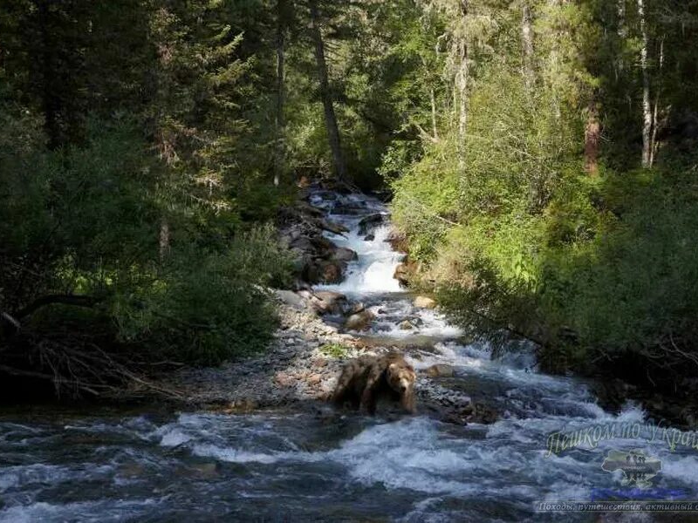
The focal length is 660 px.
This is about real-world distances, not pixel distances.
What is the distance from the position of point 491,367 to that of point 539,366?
38.1 inches

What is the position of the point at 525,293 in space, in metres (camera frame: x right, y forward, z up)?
(3.57, 13.31, -0.64)

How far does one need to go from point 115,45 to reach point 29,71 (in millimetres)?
3209

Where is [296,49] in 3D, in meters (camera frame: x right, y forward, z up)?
(-2.79, 35.11, 11.26)

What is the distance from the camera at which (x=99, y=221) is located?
11.3 metres

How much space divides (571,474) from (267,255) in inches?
326

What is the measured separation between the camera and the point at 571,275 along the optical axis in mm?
16059

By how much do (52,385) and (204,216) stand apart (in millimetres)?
7594

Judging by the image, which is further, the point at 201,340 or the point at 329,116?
the point at 329,116

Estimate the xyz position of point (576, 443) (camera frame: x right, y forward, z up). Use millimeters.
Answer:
(3404, 9855, -2724)

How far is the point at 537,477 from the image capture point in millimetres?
8503

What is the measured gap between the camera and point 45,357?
11196mm

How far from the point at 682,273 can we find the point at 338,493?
7195 millimetres

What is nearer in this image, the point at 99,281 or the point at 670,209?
the point at 99,281

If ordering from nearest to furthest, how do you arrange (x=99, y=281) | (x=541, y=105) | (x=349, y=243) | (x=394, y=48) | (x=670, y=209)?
(x=99, y=281) < (x=670, y=209) < (x=541, y=105) < (x=349, y=243) < (x=394, y=48)

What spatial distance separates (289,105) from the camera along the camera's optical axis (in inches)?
1210

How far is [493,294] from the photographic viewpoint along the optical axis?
13168mm

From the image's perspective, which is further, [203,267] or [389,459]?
[203,267]

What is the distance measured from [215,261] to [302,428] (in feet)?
14.8

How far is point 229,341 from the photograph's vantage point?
13601 mm

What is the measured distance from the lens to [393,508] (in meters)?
7.58

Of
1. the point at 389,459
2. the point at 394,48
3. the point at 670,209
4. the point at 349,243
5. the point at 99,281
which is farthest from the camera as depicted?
the point at 394,48

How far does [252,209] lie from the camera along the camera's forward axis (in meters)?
24.0
